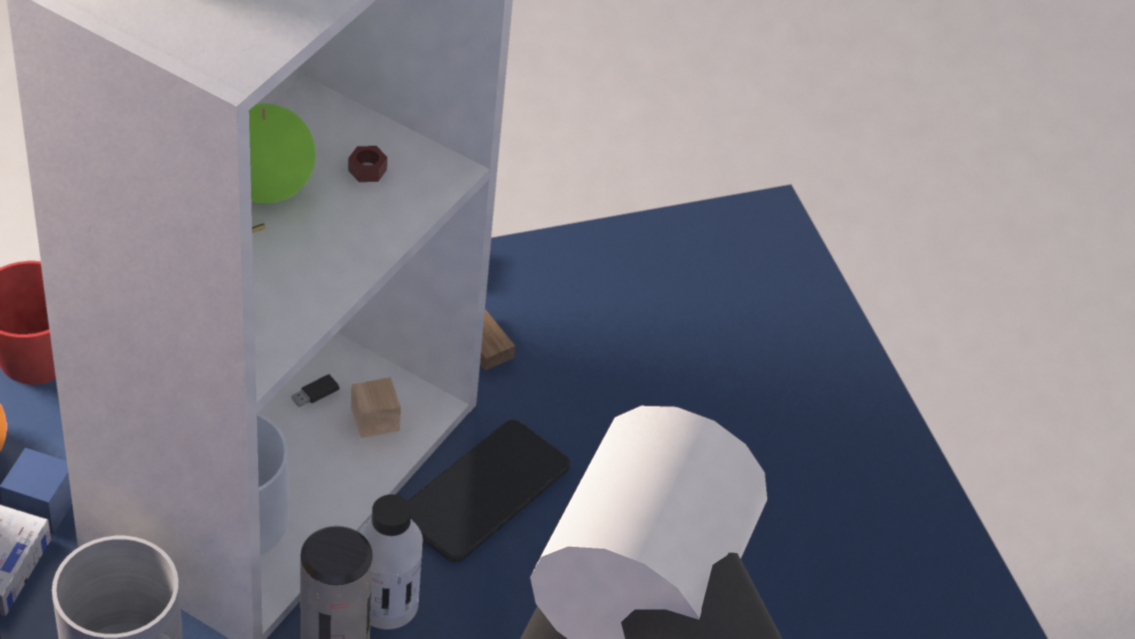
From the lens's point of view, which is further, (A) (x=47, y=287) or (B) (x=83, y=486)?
(B) (x=83, y=486)

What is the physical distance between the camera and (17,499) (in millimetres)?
1710

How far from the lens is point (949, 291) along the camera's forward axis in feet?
9.571

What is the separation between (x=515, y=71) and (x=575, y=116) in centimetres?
12.6

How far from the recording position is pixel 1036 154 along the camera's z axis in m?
3.121

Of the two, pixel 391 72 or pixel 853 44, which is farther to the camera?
pixel 853 44

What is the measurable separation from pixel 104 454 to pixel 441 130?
35.2cm

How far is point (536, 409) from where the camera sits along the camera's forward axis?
186.4 cm

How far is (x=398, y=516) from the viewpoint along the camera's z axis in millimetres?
1621

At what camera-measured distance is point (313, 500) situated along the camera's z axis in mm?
1762

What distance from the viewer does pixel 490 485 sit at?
179.3 centimetres

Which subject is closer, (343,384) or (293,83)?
(293,83)

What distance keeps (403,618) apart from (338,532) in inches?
5.27

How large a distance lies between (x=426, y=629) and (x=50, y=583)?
29.9 centimetres

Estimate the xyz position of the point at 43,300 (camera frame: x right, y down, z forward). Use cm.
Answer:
(-45.1, -1.6, 184.8)

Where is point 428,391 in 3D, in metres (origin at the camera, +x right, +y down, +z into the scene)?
(-0.120, 0.062, 1.851)

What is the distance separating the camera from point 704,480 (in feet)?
3.841
